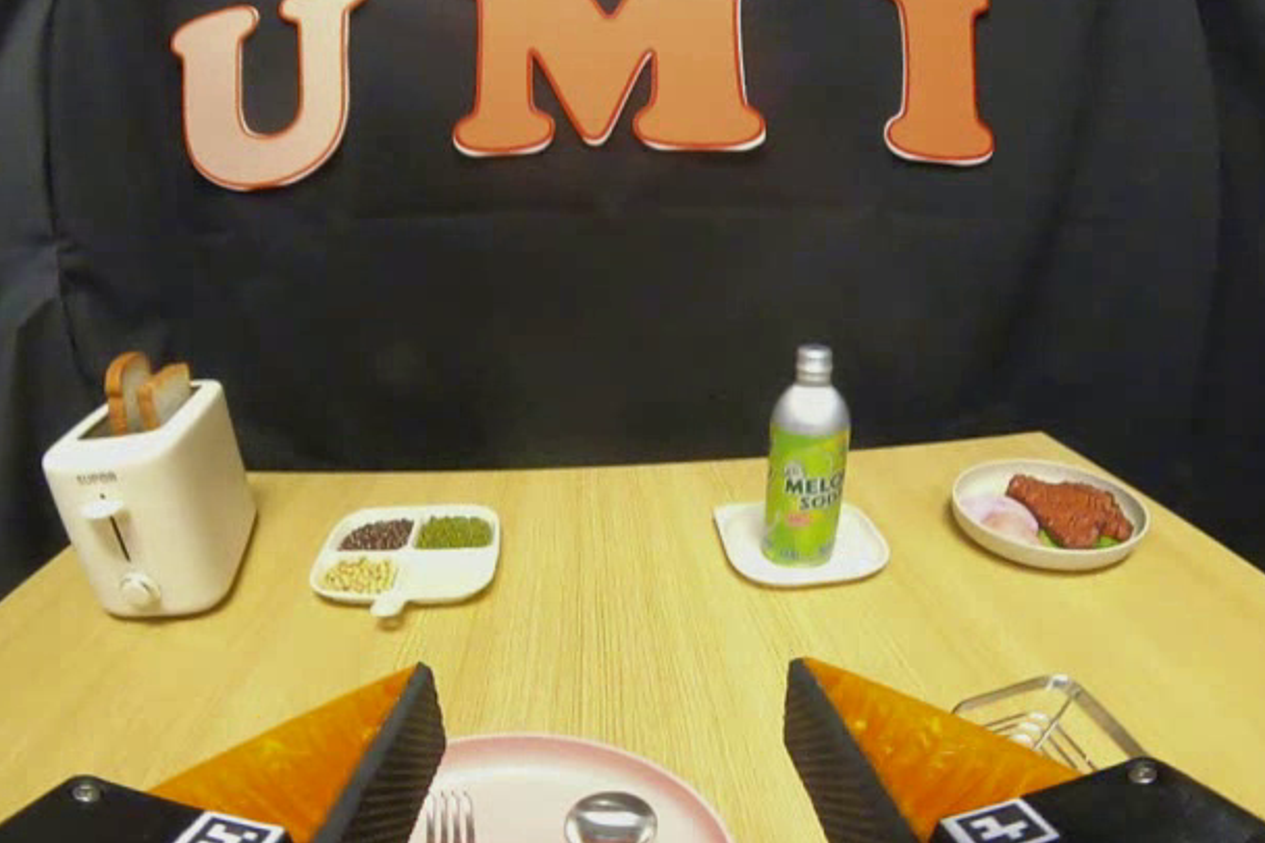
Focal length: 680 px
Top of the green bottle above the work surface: 181 millimetres
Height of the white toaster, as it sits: 165 millimetres
